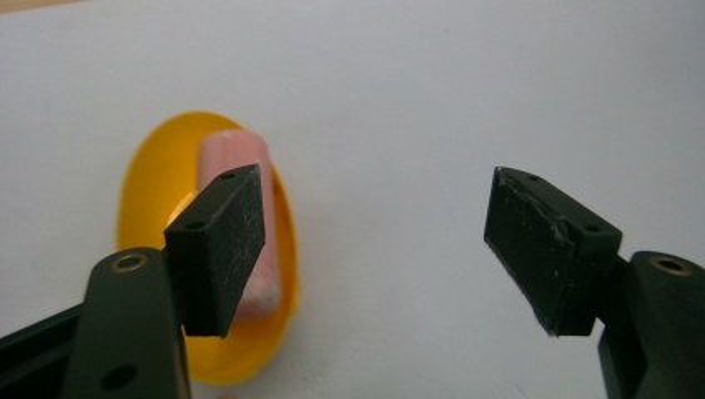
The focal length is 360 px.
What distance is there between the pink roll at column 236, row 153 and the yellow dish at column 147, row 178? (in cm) About 4 centimetres.
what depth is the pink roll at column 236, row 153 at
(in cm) Estimated at 17 centimetres.
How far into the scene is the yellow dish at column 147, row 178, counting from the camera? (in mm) About 169 millimetres from the camera.
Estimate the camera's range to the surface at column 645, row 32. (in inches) Somewhere near 14 inches.
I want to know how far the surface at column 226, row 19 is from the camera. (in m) Approximately 0.30 metres.
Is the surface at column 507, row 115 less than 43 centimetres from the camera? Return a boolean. True
